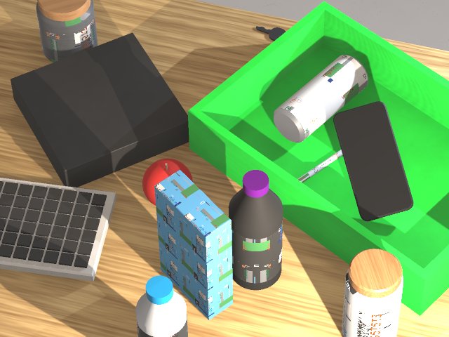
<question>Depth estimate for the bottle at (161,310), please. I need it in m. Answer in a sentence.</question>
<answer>That's 1.8 m.</answer>
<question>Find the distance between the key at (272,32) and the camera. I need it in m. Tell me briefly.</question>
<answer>About 2.2 m from the camera.</answer>
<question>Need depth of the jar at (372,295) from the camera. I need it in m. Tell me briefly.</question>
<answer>Depth: 1.8 m.</answer>
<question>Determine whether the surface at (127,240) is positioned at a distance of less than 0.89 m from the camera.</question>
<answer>no</answer>
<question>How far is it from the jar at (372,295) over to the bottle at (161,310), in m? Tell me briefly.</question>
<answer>Around 0.2 m.</answer>
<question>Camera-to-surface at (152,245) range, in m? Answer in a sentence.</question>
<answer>I'd say 2.0 m.</answer>
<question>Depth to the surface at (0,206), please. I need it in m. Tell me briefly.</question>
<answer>Roughly 2.0 m from the viewpoint.</answer>
